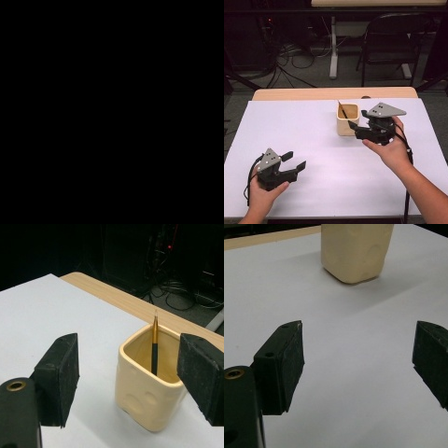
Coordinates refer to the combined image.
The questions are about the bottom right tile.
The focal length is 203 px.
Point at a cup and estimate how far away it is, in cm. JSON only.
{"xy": [356, 252], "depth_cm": 26.5}
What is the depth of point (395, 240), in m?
0.465
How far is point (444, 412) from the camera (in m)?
0.178
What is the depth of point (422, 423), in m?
0.169
